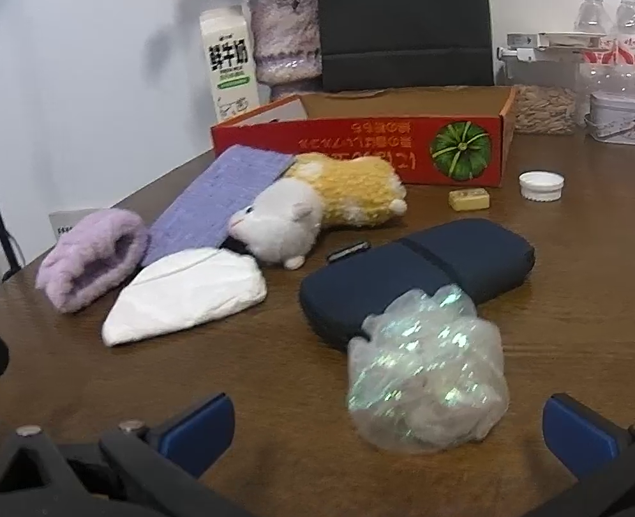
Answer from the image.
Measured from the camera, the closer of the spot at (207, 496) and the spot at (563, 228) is the spot at (207, 496).
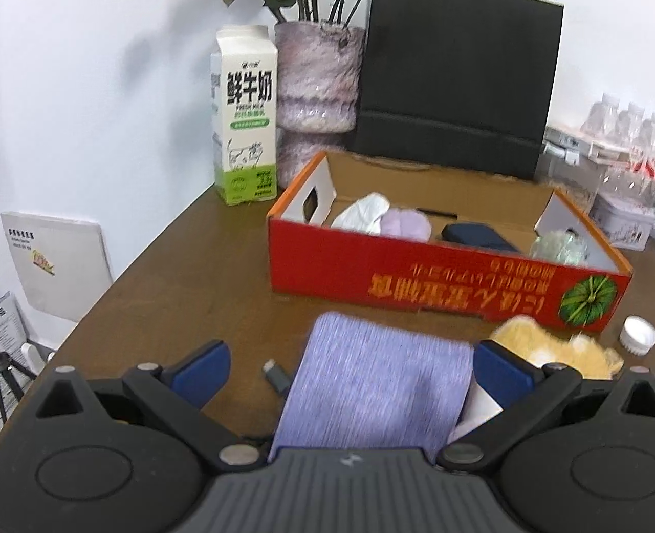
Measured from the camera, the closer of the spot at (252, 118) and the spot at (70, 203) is the spot at (252, 118).
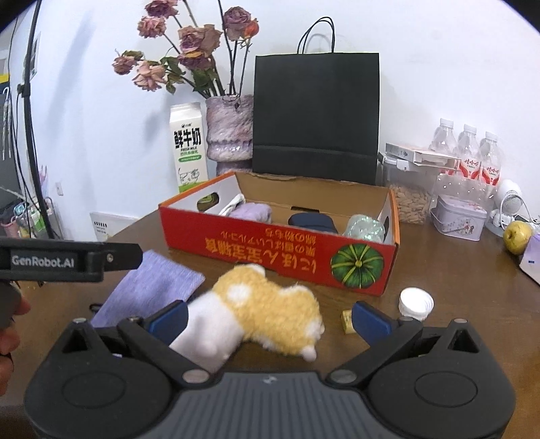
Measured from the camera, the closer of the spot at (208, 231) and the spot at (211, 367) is the spot at (211, 367).
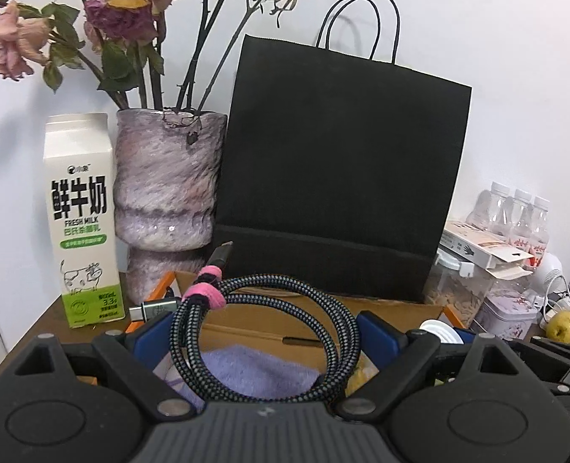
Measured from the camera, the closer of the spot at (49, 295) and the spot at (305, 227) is the spot at (305, 227).
